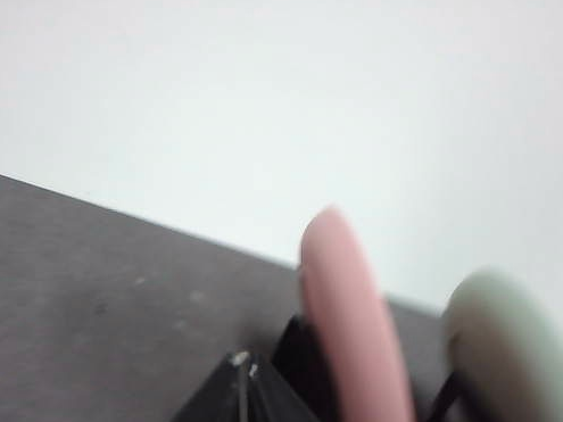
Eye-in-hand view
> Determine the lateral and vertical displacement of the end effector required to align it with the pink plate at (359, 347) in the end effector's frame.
right: 62 millimeters; down: 79 millimeters
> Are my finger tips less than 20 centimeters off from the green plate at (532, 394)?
no
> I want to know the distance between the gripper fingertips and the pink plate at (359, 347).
about 170 millimeters
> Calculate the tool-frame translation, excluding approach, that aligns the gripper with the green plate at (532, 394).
right: 181 millimeters; down: 132 millimeters
